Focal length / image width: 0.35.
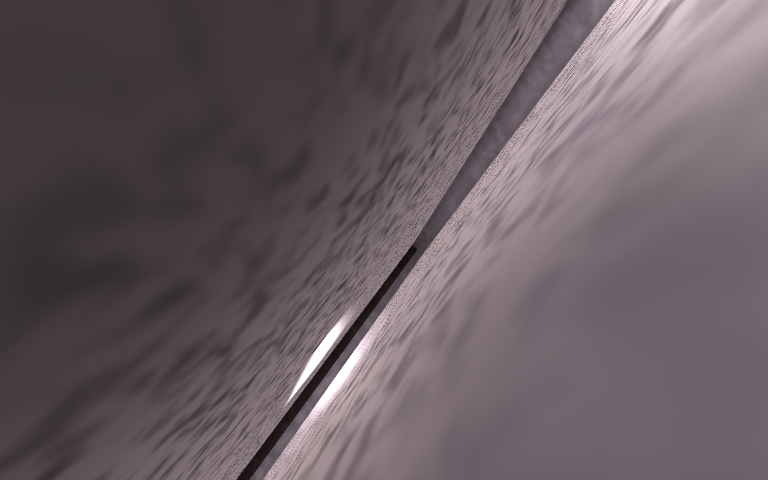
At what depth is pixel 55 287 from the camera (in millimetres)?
76

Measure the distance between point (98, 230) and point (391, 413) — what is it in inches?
4.51

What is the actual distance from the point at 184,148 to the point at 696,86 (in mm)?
129

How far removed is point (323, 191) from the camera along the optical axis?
0.184 meters

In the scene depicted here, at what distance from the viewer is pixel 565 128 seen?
183mm

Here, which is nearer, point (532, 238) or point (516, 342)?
point (516, 342)

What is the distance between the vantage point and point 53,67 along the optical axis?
51 millimetres

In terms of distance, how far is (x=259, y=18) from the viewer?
78 mm

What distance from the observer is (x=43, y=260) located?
69mm

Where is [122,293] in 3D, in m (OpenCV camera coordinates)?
(-0.086, 0.018, 0.096)

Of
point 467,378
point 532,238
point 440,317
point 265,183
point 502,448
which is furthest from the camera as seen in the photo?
point 440,317

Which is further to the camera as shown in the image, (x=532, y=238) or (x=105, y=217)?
(x=532, y=238)

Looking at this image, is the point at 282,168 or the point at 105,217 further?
the point at 282,168

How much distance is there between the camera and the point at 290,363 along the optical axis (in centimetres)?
52.9

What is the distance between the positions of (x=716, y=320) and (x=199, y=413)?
32.2 centimetres

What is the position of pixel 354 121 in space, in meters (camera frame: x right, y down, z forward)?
(-0.016, -0.066, 0.161)

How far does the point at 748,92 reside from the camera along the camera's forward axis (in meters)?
0.049

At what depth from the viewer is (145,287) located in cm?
10.3

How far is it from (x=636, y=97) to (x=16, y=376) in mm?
209

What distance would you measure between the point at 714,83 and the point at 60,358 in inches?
7.32

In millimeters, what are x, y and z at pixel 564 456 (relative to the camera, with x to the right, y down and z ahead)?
(22, 27, 36)

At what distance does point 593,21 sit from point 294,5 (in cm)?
104.5

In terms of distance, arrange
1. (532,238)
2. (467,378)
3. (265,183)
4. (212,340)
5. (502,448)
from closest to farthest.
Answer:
(502,448) < (467,378) < (532,238) < (265,183) < (212,340)
